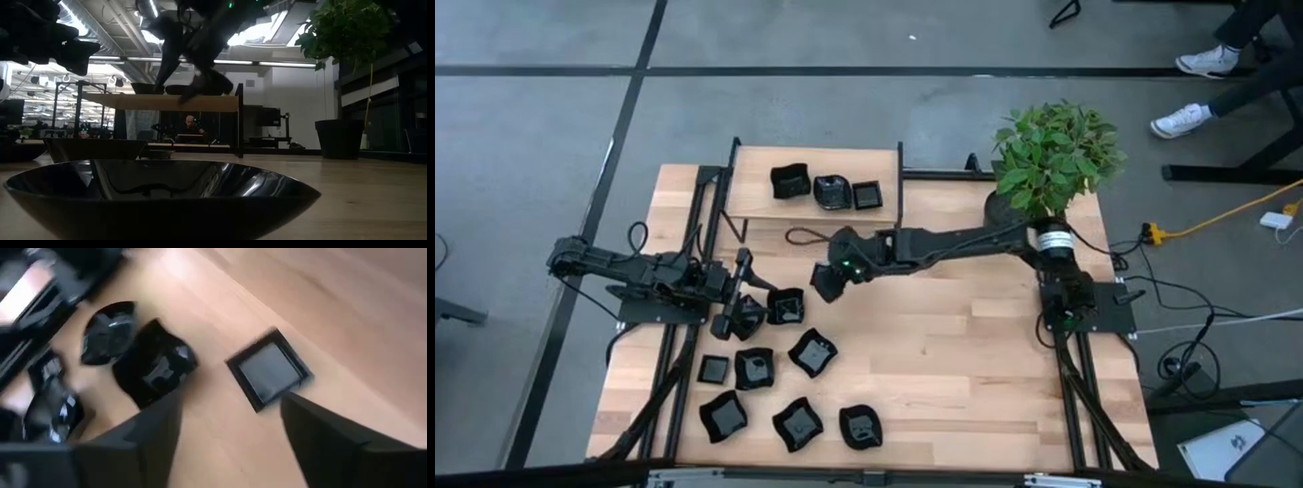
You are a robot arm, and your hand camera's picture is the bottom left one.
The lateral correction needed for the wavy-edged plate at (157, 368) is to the left.
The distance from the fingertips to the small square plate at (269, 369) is 12.4cm.
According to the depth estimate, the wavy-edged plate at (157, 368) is 25.5cm from the camera.
